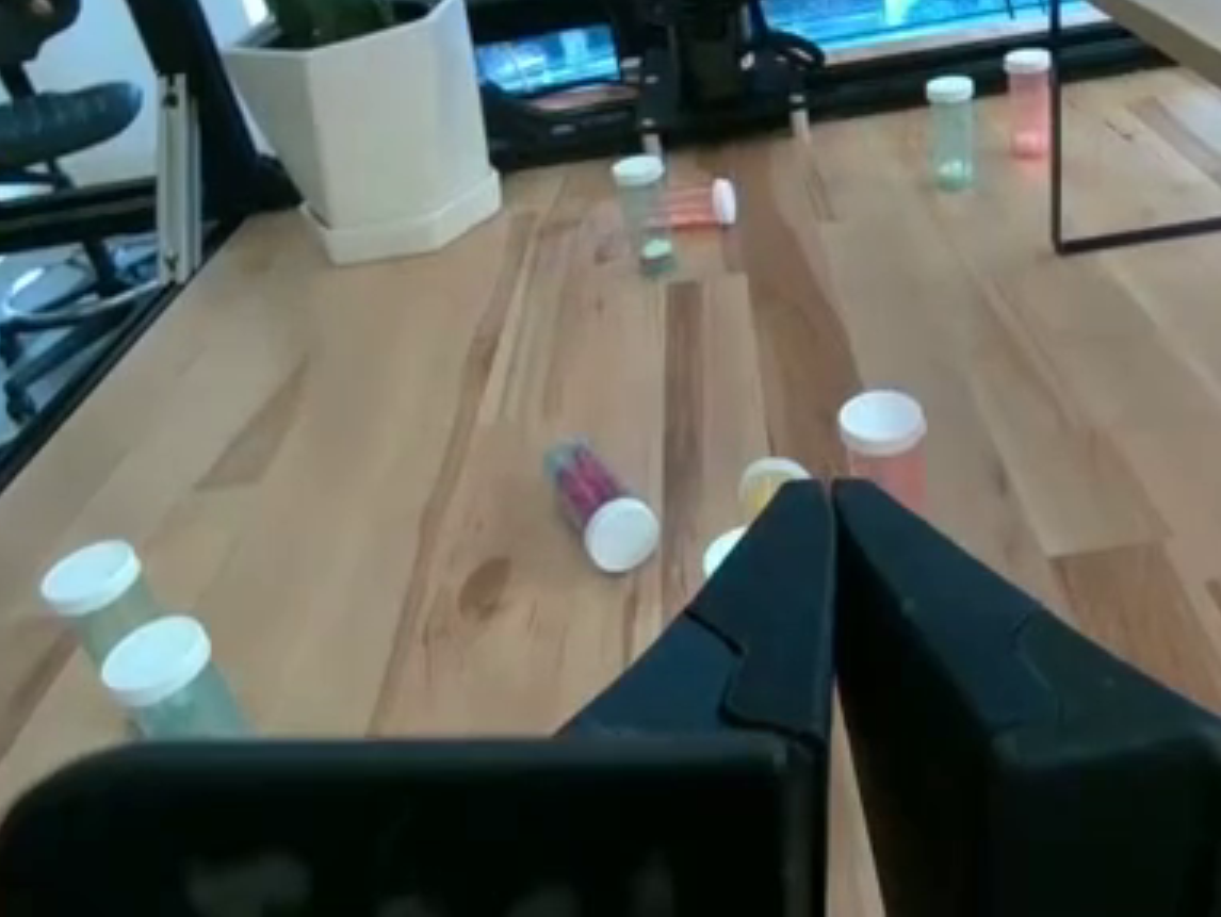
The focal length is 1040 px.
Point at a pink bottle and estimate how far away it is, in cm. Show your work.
Pixel: (1024, 59)
Edges: (1027, 49), (1027, 158)
Size in the image = 158 - 49 = 109 px
True size ≈ 6.6 cm
Distance from the camera = focal length * true size / size in the image = 1040 * 6.6 / 109 = 63.0 cm
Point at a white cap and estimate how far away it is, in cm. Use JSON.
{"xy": [94, 576], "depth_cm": 31.2}
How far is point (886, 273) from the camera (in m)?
0.541
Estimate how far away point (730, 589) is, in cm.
7.8
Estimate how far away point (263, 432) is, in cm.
49.4
